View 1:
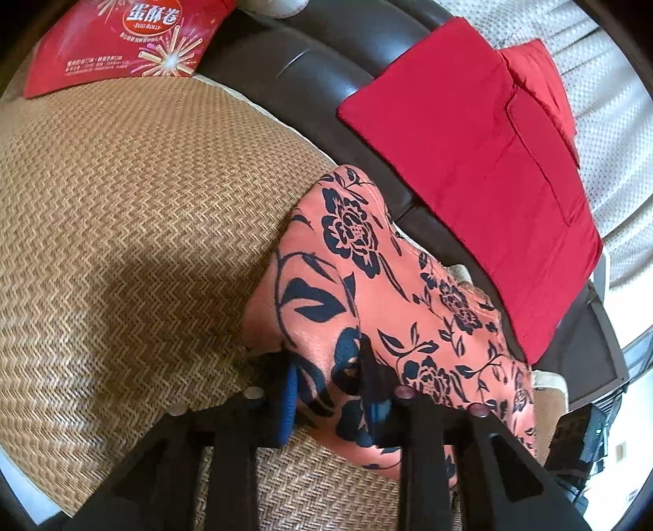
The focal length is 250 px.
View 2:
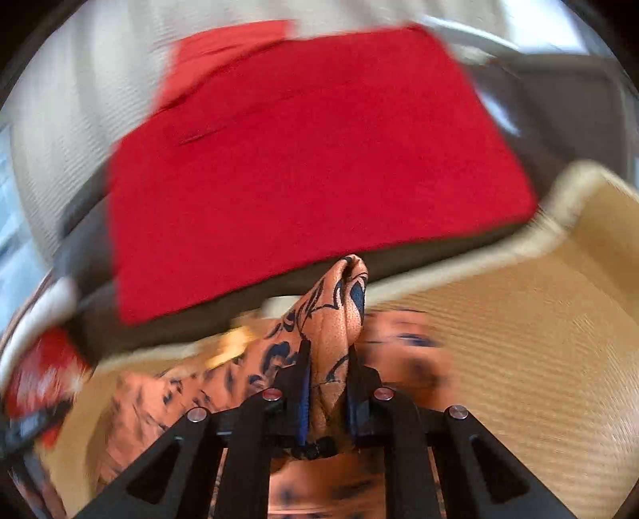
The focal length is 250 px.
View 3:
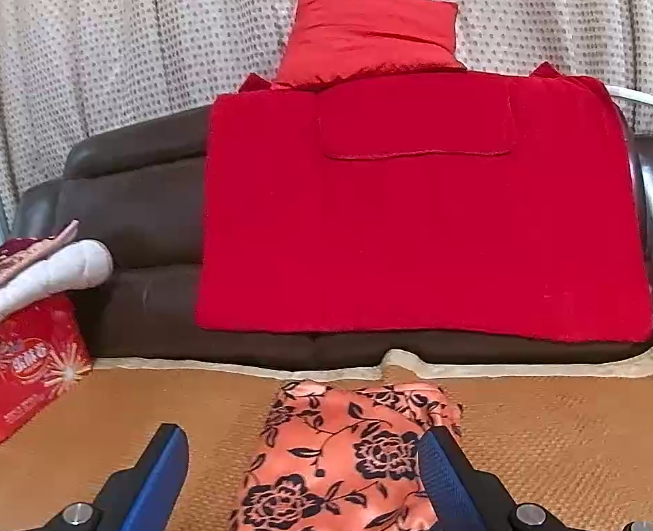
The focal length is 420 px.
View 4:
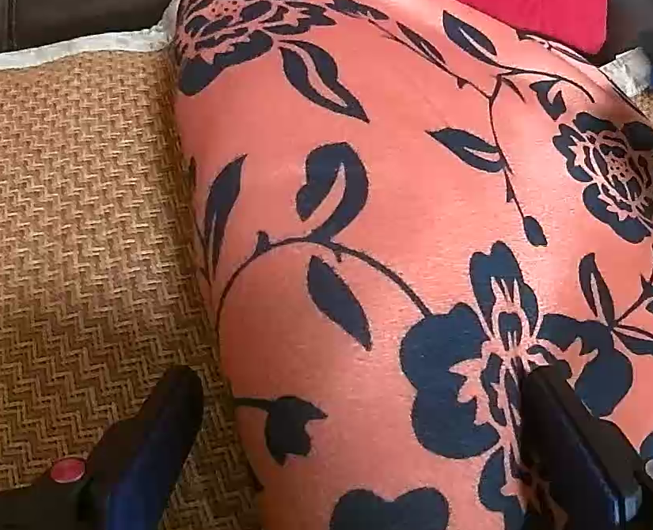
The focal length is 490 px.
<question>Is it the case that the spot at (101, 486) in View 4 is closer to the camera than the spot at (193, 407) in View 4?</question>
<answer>Yes</answer>
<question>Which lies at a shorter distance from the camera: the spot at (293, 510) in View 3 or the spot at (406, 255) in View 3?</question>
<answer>spot at (293, 510) in View 3</answer>
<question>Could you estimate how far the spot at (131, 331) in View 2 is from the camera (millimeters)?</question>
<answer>458</answer>
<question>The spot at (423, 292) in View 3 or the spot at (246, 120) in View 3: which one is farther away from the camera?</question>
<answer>spot at (246, 120) in View 3</answer>
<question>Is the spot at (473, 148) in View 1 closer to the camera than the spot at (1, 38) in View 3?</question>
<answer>Yes</answer>
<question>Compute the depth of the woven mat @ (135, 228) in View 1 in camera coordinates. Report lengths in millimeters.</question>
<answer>98</answer>
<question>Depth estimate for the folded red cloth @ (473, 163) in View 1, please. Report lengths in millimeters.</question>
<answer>392</answer>
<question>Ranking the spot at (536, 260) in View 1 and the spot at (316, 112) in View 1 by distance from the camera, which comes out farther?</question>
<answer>spot at (536, 260) in View 1</answer>
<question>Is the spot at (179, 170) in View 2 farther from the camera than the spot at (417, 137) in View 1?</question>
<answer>Yes</answer>
